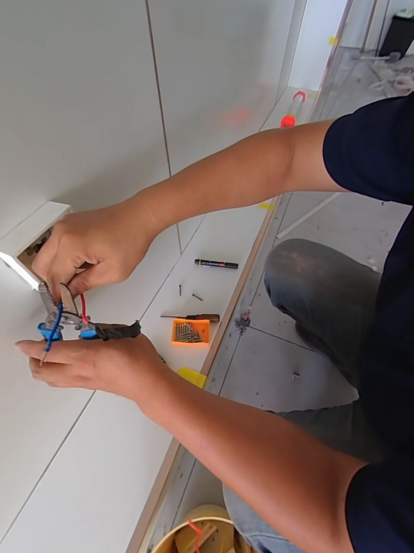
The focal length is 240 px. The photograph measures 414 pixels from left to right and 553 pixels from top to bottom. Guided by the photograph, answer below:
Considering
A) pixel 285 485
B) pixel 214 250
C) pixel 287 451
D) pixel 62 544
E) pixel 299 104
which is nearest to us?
pixel 285 485

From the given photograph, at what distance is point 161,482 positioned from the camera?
0.474 metres

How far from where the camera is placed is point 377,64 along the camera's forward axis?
62.12 inches

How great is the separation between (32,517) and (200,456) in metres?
0.427

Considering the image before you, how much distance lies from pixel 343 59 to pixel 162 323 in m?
2.074

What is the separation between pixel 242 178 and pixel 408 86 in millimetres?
1948

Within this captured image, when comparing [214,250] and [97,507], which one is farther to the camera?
[214,250]

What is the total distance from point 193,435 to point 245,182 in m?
0.307

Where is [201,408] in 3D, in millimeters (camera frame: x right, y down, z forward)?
(-6, 148, 273)

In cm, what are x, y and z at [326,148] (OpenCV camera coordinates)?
(14.0, -14.9, 28.3)

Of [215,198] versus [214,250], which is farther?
[214,250]

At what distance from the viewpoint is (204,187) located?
29.2 cm

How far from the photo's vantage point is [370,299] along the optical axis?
0.455m

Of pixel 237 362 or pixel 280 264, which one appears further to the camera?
pixel 237 362

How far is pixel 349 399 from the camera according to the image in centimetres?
67.5

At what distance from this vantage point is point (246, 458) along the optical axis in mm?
247

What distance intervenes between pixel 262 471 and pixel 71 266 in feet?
0.909

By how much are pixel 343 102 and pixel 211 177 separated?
1753 millimetres

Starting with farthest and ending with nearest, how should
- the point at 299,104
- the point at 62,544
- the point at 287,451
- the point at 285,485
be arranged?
the point at 299,104 > the point at 62,544 > the point at 287,451 > the point at 285,485

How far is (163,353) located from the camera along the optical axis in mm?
584

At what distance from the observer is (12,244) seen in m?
0.246

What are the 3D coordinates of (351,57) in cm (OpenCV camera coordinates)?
(96.2, -145.4, 161.1)

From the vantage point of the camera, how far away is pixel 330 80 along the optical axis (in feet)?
5.113
